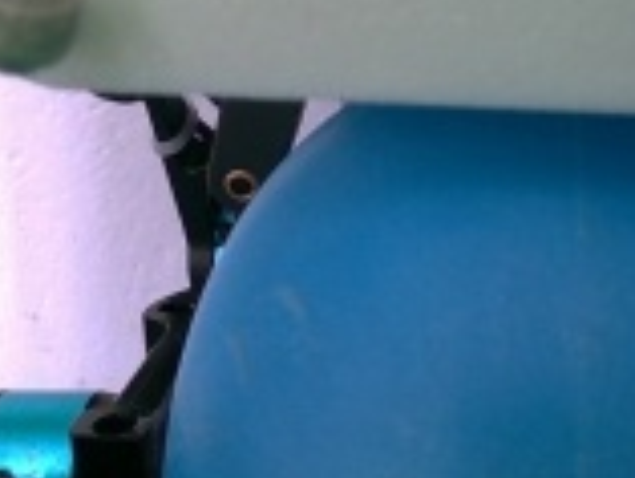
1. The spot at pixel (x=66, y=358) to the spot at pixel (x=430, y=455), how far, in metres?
Roughly 0.230 m in a straight line.
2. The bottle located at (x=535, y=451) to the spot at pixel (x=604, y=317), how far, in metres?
Roughly 0.011 m in a straight line.
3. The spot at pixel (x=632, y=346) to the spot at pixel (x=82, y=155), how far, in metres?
Roughly 0.219 m in a straight line.
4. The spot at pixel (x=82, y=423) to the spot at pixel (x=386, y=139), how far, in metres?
Roughly 0.039 m in a straight line.
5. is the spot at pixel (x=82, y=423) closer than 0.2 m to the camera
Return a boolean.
true
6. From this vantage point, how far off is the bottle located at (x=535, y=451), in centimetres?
It's 6.3 cm away.
